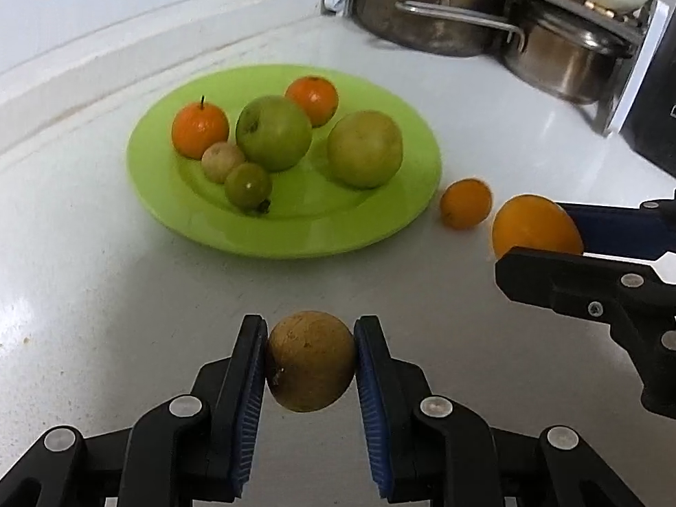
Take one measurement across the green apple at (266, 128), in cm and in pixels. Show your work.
Physical span ≈ 4.9 cm
Opposite edges: (240, 114), (307, 150)
Apparent span = √((307 − 240)² + (150 − 114)²) = 76 px
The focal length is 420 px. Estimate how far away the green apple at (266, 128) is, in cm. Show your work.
Distance = focal length × physical span / apparent span = 420 × 4.9 / 76 = 27.1 cm
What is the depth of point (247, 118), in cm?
26.2
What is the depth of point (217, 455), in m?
0.069
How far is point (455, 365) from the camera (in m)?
0.198
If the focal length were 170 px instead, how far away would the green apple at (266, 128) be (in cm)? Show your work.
Distance = focal length × physical span / apparent span = 170 × 4.9 / 76 = 11.0 cm
